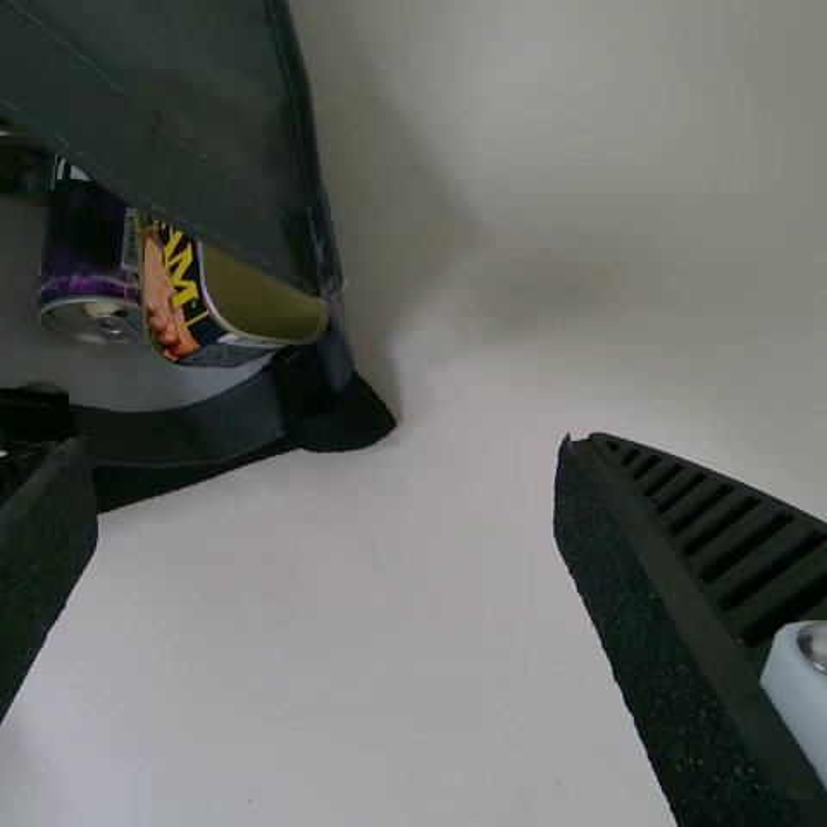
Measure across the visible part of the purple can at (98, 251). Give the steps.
Actual size: about 3.7 cm
Opposite edges: (43, 257), (137, 248)
Apparent size = sqrt((137 - 43)^2 + (257 - 248)^2) = 94 px
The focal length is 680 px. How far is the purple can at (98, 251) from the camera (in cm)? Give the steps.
Distance = focal length * actual size / apparent size = 680 * 3.7 / 94 = 26.8 cm
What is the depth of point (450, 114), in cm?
27.5
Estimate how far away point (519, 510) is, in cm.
23.3
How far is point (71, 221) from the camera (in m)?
0.263
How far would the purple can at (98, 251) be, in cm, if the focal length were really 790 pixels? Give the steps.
Distance = focal length * actual size / apparent size = 790 * 3.7 / 94 = 31.1 cm
